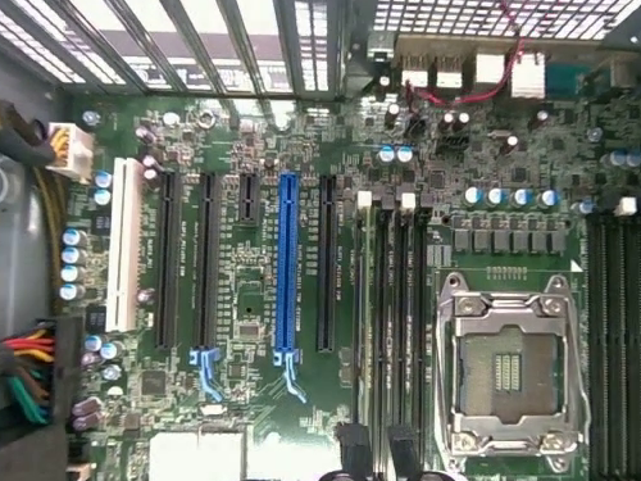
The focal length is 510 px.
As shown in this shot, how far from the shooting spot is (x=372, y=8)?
220 millimetres

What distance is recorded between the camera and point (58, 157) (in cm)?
24.6

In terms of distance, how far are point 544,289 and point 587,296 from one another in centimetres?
2.5

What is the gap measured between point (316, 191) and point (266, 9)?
102 mm

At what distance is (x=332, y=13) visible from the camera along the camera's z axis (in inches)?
7.39

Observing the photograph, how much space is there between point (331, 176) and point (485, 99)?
95mm

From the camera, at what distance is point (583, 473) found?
0.25m

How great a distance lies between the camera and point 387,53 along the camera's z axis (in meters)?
0.25

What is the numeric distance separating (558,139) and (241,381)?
0.21 metres

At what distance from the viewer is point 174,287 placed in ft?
0.87

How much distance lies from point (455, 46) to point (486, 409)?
0.609ft

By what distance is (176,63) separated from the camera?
241 mm

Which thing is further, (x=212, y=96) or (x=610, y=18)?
(x=212, y=96)

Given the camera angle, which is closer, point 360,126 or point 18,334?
point 18,334

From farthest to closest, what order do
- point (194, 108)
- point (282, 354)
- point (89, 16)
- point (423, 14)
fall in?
point (194, 108) > point (282, 354) > point (423, 14) > point (89, 16)

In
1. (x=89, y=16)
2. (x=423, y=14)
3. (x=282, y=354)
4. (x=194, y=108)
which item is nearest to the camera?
(x=89, y=16)

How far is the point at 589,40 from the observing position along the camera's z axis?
0.24m

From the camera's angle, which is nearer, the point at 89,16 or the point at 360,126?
the point at 89,16

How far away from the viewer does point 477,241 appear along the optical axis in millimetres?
261

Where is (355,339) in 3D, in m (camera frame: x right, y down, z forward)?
(0.019, 0.052, 0.262)

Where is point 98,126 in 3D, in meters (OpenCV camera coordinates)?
(-0.118, -0.061, 0.276)

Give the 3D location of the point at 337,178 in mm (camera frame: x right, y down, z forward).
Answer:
(10, -33, 271)

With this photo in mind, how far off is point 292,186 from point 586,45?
0.532ft
